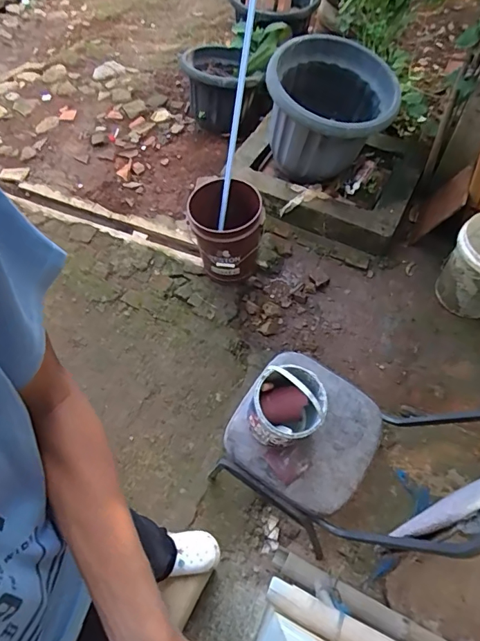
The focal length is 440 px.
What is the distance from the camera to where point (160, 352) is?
1875 millimetres

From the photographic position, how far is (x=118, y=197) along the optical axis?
7.708 feet

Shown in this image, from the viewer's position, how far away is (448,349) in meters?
1.88

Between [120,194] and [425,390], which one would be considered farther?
[120,194]

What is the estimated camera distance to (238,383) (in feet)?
5.87

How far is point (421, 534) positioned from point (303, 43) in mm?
2009

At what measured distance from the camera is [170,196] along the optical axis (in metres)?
2.36

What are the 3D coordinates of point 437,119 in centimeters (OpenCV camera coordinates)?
(92.3, -93.9, 207.4)

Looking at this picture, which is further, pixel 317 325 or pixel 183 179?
pixel 183 179

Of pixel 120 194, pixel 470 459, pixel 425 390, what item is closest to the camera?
pixel 470 459

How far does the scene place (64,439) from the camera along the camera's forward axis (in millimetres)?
417

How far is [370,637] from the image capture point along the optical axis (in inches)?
40.07

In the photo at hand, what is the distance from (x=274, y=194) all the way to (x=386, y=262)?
0.62m

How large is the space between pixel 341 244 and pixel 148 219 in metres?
0.96

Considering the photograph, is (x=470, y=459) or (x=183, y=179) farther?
(x=183, y=179)

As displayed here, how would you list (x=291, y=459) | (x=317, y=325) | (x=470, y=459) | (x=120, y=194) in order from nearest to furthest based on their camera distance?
(x=291, y=459) → (x=470, y=459) → (x=317, y=325) → (x=120, y=194)

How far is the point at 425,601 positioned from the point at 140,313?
1474mm

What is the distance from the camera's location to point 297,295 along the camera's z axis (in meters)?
2.04

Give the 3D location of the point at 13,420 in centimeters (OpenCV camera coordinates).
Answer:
(-17.6, 7.8, 34.5)

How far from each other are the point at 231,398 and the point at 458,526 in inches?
40.68

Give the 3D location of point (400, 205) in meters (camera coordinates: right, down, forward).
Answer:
(0.756, -0.544, 2.095)

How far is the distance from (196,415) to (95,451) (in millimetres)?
1330

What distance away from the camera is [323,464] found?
4.091 ft
